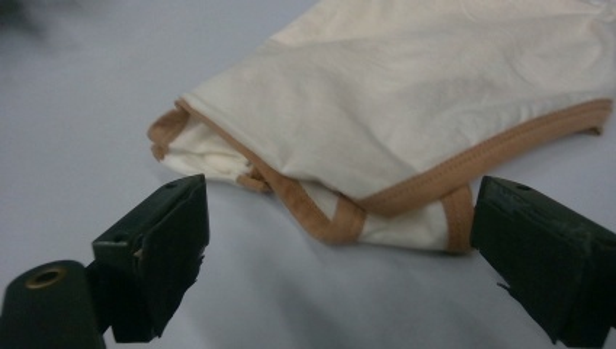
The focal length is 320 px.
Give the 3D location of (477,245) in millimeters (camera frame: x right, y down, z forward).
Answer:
(49, 20, 90)

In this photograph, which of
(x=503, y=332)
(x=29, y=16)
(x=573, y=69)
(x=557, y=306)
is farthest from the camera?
(x=29, y=16)

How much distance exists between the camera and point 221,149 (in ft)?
0.496

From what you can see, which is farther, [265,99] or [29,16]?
[29,16]

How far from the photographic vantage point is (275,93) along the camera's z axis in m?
0.144

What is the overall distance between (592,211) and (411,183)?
0.253ft

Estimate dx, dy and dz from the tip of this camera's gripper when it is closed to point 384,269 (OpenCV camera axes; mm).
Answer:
(21, 31, 12)

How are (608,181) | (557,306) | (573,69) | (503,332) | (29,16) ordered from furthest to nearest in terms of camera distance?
(29,16), (573,69), (608,181), (503,332), (557,306)

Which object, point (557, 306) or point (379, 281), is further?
point (379, 281)

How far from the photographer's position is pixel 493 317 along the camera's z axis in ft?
0.363

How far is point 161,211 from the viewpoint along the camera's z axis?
0.071m

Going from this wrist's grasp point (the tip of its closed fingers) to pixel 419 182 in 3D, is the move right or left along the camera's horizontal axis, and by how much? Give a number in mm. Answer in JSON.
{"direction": "right", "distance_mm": 34}

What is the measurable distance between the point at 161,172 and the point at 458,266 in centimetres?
14.4

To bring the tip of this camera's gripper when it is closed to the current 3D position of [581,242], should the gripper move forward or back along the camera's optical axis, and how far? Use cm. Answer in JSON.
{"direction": "back", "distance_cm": 5.2}

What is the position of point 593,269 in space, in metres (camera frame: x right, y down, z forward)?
(0.053, 0.018, 0.059)

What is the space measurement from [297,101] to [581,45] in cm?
17.5

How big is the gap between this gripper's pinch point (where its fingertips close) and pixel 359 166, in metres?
0.023

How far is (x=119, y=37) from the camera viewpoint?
0.243 m

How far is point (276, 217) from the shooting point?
14.1 cm

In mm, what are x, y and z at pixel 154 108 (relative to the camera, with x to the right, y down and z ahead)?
(-93, -40, 191)

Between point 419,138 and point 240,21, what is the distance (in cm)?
17.2

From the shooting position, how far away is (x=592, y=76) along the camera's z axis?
169 mm

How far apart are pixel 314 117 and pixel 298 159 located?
21 mm

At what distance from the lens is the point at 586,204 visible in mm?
130

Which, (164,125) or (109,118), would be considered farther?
(109,118)

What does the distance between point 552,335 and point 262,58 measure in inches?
5.90

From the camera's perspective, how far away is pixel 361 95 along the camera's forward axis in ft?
0.490
